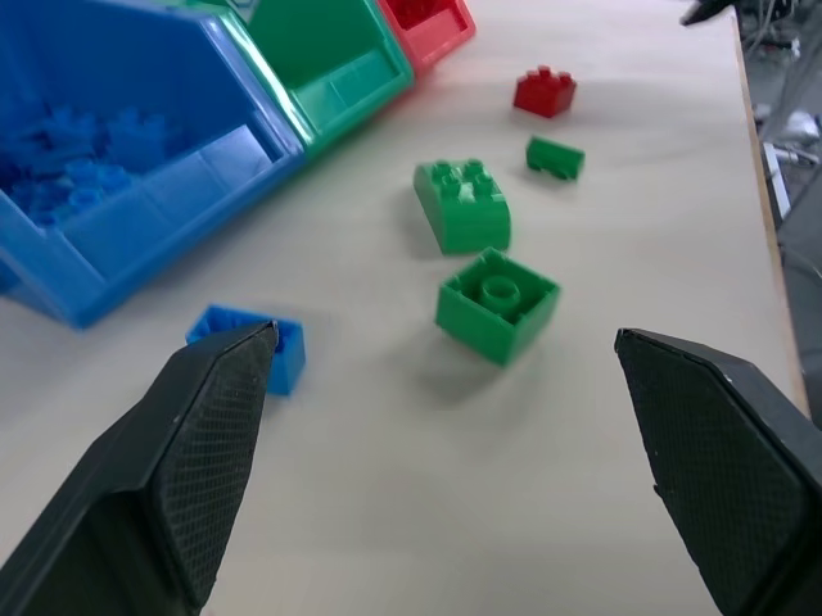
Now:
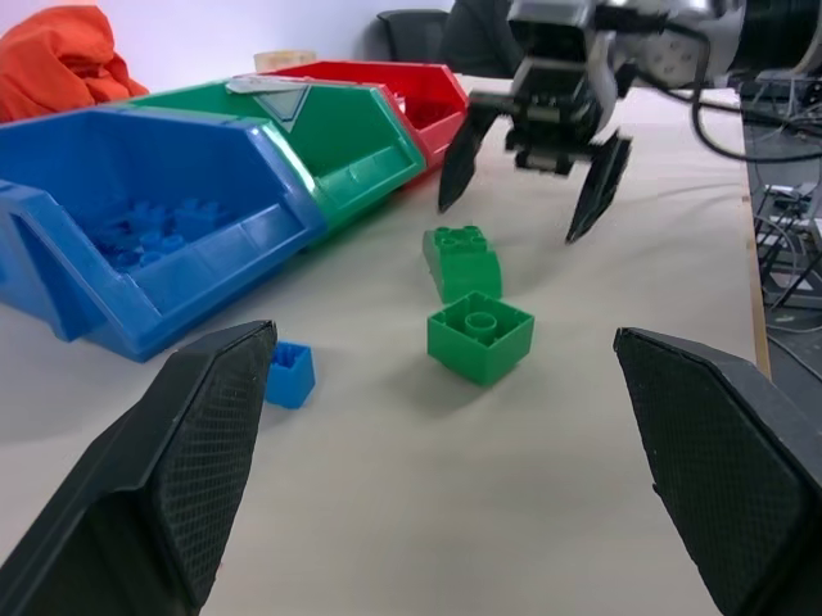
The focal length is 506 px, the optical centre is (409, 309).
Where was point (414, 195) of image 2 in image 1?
[400, 111]
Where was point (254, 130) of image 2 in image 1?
[212, 23]
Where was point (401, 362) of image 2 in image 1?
[404, 332]
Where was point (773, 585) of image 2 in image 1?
on the gripper
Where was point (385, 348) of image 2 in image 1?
[384, 313]
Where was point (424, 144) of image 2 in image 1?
[412, 49]
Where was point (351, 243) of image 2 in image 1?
[330, 171]
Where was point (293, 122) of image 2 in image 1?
[251, 9]
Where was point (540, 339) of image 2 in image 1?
[558, 304]
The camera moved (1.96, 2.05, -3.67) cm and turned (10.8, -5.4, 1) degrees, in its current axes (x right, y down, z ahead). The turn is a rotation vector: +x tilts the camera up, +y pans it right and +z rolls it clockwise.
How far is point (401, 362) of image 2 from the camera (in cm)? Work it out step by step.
Same point in image 1: (404, 332)
Lens distortion: small
Without the rotation = (404, 332) rotated by (-10.8, 5.4, -1) degrees = (454, 430)
Parallax in y = 430 - 362 = 68 px
Pixels from centre = 430 - 309 = 121 px
Depth = (focal length * move down - pixels from centre * move ahead) / parallax = (506 * 2.05 - 121 * (-3.67)) / 68 = (1037.3 - (-444.07)) / 68 = 1481.37 / 68 = 21.8 cm
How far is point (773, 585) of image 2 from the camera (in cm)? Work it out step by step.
Same point in image 1: it moves with the camera, so can't triangulate
Estimated depth ~ 6.0 cm
